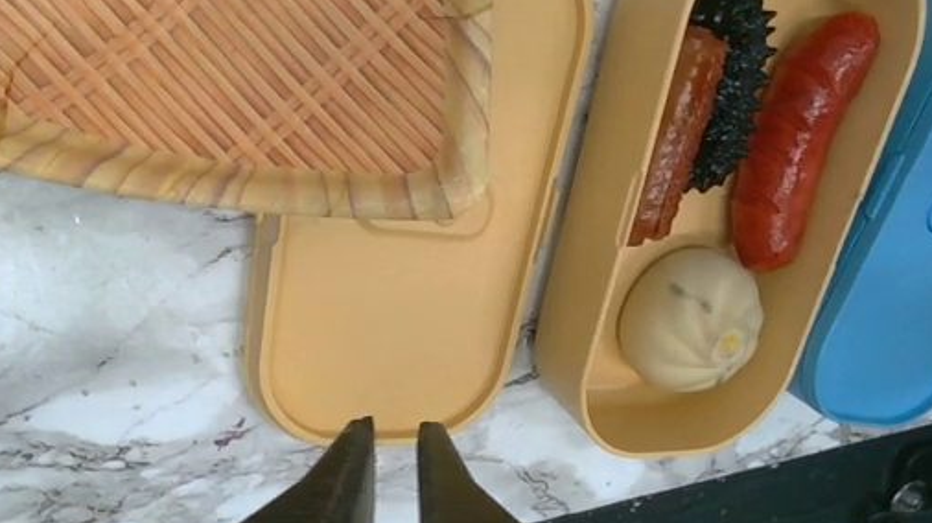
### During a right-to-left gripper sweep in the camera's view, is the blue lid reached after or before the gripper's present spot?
before

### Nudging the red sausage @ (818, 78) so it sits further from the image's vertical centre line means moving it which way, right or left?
right

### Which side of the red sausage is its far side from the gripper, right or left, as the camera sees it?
right

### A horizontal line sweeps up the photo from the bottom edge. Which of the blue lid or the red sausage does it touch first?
the blue lid

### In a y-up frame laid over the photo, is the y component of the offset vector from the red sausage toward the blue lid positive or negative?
negative

